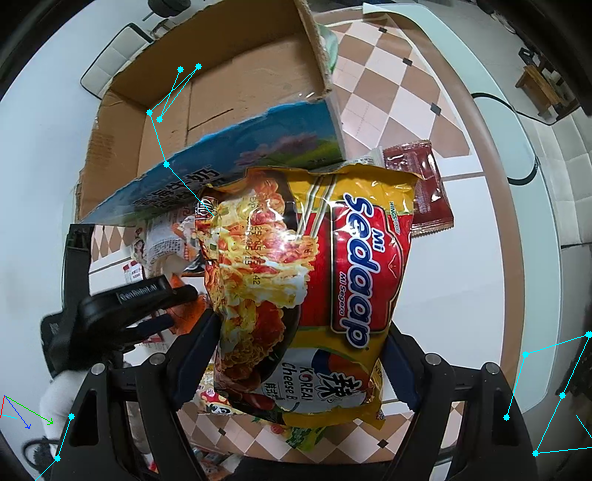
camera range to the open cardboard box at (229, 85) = 25 centimeters
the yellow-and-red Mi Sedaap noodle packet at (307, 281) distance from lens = 9 centimeters
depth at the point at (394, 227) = 9 centimeters
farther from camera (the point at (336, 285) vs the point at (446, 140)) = the point at (446, 140)
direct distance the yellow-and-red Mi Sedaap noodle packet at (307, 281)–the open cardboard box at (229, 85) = 31 centimeters
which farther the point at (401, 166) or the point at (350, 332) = the point at (401, 166)
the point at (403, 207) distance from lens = 9 centimeters
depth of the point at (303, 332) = 9 centimeters
